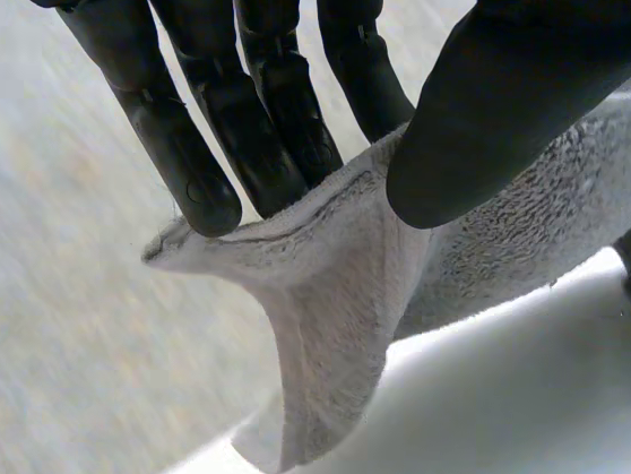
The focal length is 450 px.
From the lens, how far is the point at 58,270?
55.2cm

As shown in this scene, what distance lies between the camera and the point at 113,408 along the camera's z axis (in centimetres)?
57.0

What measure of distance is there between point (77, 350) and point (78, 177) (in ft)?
0.703

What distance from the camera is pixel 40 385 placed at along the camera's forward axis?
0.548 metres

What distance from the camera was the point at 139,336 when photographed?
1.893 ft

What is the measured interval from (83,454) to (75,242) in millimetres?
263

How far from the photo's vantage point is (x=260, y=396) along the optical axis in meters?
0.622

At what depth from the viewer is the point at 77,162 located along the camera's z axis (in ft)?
1.829

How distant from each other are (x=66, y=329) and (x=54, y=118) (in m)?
0.261

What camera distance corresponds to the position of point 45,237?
0.548m

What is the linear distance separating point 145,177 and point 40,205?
0.125 m

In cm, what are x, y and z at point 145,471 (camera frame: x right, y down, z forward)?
(-21.9, 30.2, 58.2)

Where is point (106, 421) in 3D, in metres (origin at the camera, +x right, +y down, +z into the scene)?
(-0.262, 0.232, 0.568)

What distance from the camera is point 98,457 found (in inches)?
22.31

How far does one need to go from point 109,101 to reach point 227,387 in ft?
1.331

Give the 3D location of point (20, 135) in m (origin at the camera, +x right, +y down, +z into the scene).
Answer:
(-0.355, -0.123, 0.542)

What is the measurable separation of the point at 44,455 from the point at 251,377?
0.849 feet

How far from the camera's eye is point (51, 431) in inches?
21.71
